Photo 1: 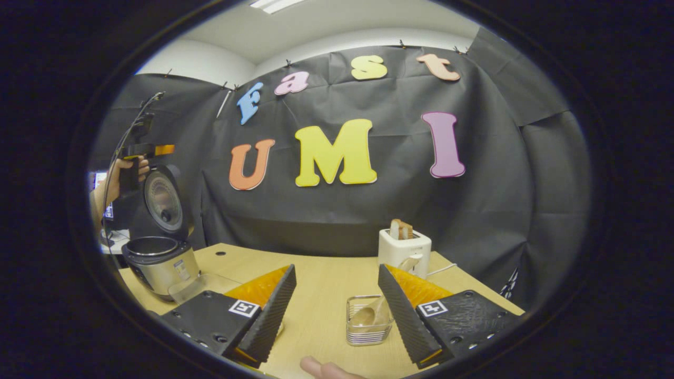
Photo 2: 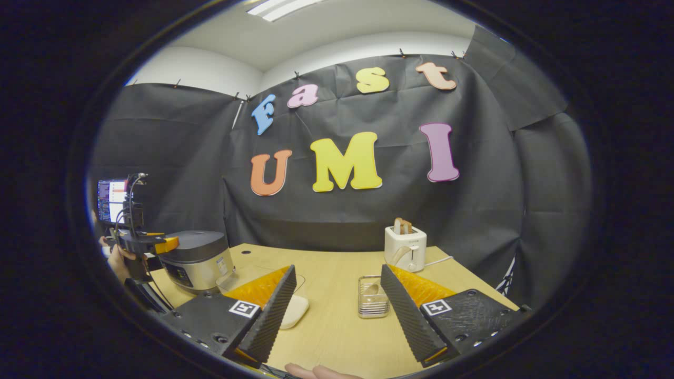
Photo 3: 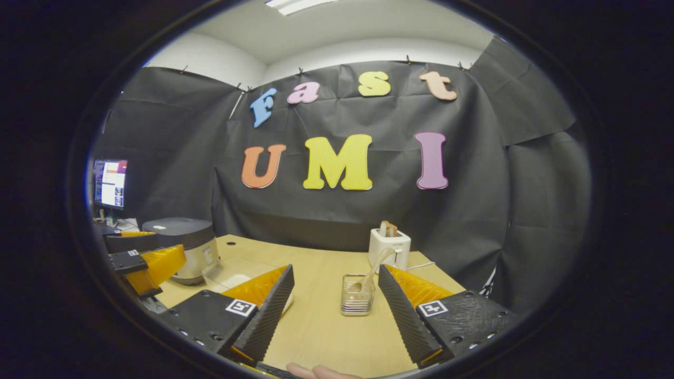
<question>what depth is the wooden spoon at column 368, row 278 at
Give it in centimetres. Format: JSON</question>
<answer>{"estimate_cm": 37.3}</answer>
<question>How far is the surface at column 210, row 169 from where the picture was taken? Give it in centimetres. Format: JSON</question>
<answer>{"estimate_cm": 99.9}</answer>
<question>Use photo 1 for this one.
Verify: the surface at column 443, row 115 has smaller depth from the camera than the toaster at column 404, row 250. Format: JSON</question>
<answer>{"estimate": false}</answer>
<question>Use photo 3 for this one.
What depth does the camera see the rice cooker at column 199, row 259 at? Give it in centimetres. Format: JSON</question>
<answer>{"estimate_cm": 33.9}</answer>
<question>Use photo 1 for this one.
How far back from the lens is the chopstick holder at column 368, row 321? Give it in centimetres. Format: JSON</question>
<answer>{"estimate_cm": 21.0}</answer>
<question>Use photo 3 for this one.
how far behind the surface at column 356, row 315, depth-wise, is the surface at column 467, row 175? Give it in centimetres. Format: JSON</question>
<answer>{"estimate_cm": 30.8}</answer>
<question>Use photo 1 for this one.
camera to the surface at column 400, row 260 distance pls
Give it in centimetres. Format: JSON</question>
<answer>{"estimate_cm": 41.3}</answer>
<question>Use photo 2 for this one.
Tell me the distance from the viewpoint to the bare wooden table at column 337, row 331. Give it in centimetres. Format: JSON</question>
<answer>{"estimate_cm": 26.0}</answer>
